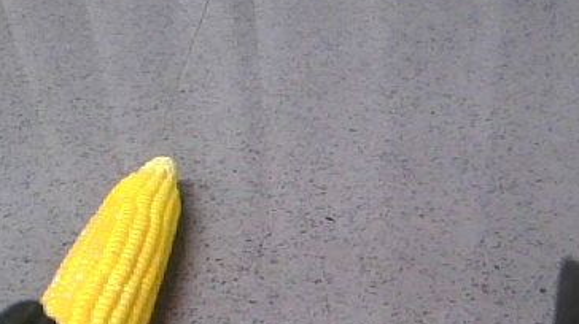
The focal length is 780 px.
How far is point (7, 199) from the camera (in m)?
0.493
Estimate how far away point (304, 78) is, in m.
0.605
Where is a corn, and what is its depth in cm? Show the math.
Pixel: (99, 297)
Edges: (57, 272), (153, 305)
Apparent span = √((153 − 57)² + (305 − 272)²) = 102 px
Real span ≈ 4.8 cm
Depth = focal length × real span ÷ apparent span = 780 × 4.8 ÷ 102 = 36.7 cm
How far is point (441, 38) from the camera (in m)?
0.650
